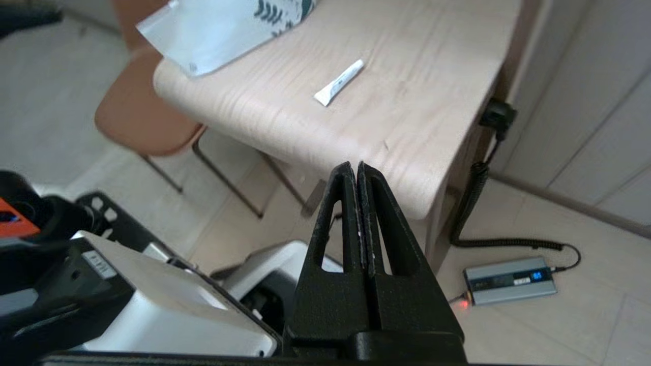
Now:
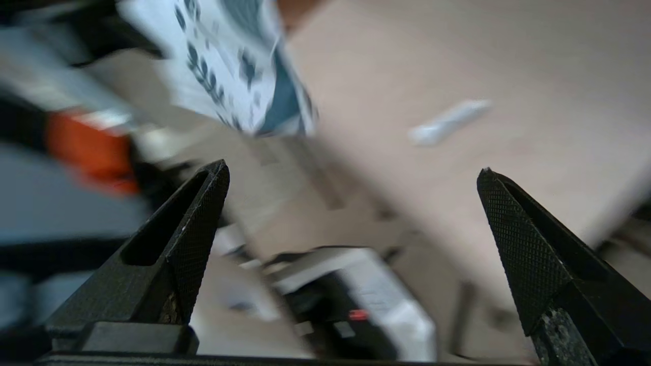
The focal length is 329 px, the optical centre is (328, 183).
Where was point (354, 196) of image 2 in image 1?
[275, 200]
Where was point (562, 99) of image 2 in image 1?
[417, 47]
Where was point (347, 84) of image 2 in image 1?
[244, 71]
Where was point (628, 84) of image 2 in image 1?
[456, 29]
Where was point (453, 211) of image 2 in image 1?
[361, 148]
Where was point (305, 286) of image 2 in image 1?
[251, 292]
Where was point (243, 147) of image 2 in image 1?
[146, 182]
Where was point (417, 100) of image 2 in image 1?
[310, 71]
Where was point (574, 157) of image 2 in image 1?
[435, 86]
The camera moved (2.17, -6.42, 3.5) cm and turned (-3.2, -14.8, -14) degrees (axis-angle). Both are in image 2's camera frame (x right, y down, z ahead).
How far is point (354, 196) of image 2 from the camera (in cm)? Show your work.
In image 1: (275, 200)
Lens distortion: small
Corrected for the turn = (275, 200) rotated by (3.2, 14.8, 14) degrees = (359, 179)
Shift in y = 179 - 196 = -17 px
Pixels from centre = 179 - 183 = -4 px
Depth = (focal length * move down - pixels from centre * move ahead) / shift = (329 * (-6.42) - (-4) * 3.5) / (-17) = (-2112.18 - (-14)) / (-17) = -2098.18 / (-17) = 123.4 cm
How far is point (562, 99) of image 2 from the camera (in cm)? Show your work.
In image 1: (417, 47)
Lens distortion: small
Corrected for the turn = (417, 47) rotated by (3.2, 14.8, 14) degrees = (560, 47)
Shift in y = 47 - 99 = -52 px
Pixels from centre = 47 - 183 = -136 px
Depth = (focal length * move down - pixels from centre * move ahead) / shift = (329 * (-6.42) - (-136) * 3.5) / (-52) = (-2112.18 - (-476)) / (-52) = -1636.18 / (-52) = 31.5 cm
